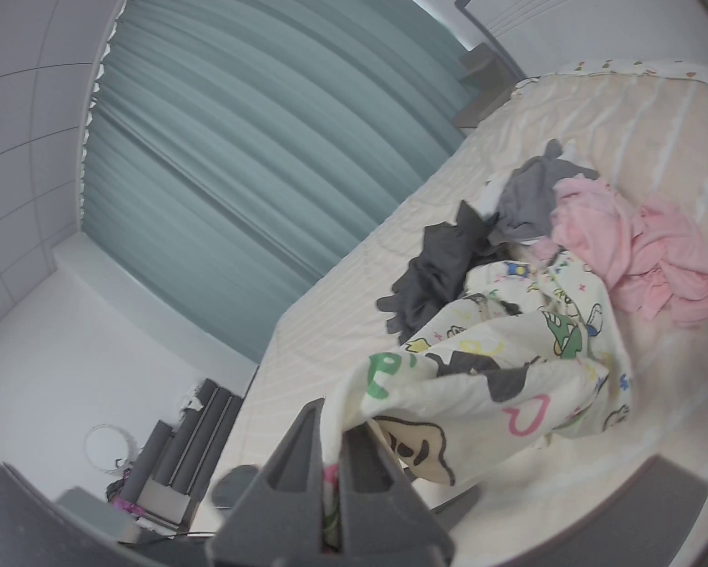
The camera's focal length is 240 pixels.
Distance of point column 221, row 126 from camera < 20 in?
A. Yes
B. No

B.

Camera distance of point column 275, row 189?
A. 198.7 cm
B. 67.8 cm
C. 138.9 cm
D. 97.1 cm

C.

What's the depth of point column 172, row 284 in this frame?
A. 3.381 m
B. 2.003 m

B.

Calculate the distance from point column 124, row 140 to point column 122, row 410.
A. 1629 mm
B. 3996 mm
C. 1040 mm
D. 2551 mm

D.

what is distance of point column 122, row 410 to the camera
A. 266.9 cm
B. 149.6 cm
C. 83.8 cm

B.

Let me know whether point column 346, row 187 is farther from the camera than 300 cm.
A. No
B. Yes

A.

